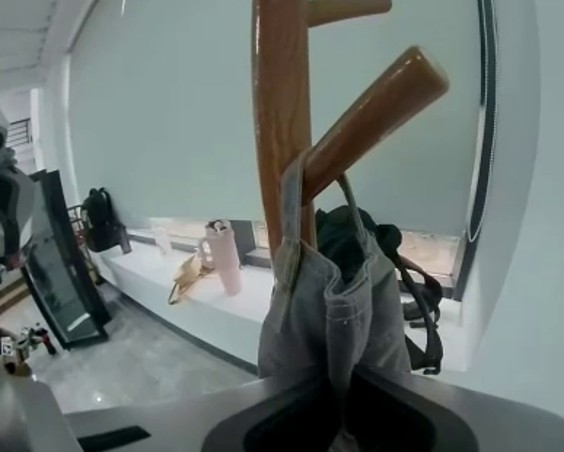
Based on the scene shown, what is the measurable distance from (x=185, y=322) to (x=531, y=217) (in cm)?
121.7

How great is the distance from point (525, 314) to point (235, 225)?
935 millimetres

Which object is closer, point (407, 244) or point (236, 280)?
point (407, 244)

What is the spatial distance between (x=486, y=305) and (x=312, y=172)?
0.484 m

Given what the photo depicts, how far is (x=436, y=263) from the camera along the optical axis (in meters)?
0.610

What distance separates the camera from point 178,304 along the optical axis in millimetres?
914

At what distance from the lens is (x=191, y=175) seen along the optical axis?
36.82 inches

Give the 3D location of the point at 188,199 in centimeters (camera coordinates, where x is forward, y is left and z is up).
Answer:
(99.2, 40.7, 12.0)

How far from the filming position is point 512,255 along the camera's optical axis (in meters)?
0.230

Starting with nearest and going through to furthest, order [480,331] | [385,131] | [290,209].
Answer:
[385,131], [290,209], [480,331]

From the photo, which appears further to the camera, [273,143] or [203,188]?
[203,188]

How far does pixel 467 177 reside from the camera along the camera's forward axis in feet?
1.413

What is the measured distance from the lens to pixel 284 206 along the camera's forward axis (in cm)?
11.7

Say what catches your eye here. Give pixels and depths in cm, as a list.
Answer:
- slanted peg (370,115): 7.5 cm

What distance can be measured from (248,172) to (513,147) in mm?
740

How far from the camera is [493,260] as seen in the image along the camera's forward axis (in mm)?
311

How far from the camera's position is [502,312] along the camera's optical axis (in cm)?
24.7

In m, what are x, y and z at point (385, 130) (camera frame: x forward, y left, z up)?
(0.077, -0.038, 0.039)
